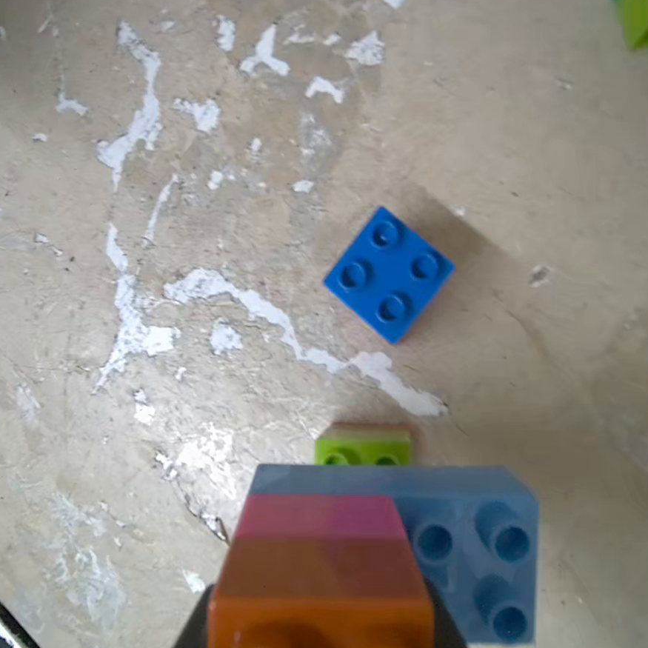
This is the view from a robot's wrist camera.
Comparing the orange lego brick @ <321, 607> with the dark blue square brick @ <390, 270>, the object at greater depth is the dark blue square brick.
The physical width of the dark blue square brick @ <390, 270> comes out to 3.1 centimetres.
